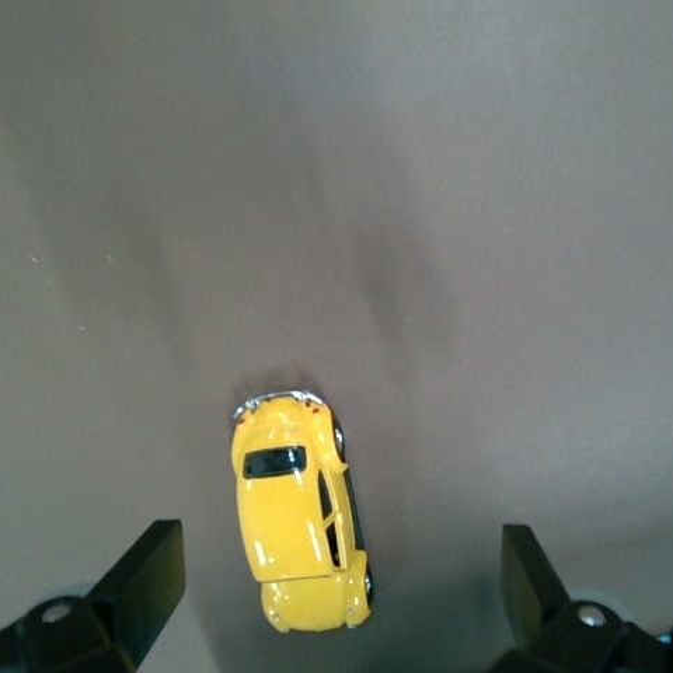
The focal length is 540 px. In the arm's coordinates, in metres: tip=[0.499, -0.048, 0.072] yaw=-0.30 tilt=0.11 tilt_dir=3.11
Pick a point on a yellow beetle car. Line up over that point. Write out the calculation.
Yellow beetle car: at (300, 529)
Going straight down, the gripper lands at: (376, 445)
Offset right in the image ~ -0.026 m
Offset up in the image ~ -0.024 m
Image right, in the arm's axes = (cos(yaw), sin(yaw)) = (cos(-0.30), sin(-0.30)) = (0.955, -0.296)
Image up, in the arm's axes = (-sin(yaw), cos(yaw)) = (0.296, 0.955)
Move = offset right * image right + offset up * image up = -0.026 * (0.955, -0.296) + (-0.024) * (0.296, 0.955) = (-0.032, -0.015) m
New position = tip + move = (0.499, -0.048) + (-0.032, -0.015) = (0.467, -0.063) m
Distance to move = sqrt((-0.032)**2 + (-0.015)**2) = 0.035 m
Lined up to begin with (within 0.02 m)? 0.035 >= 0.02, so no
